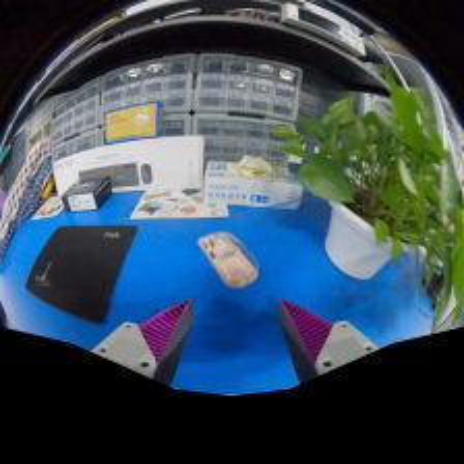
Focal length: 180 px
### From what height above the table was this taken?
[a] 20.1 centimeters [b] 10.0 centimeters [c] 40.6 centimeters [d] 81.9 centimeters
[a]

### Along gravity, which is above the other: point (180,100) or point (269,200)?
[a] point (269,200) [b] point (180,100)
[b]

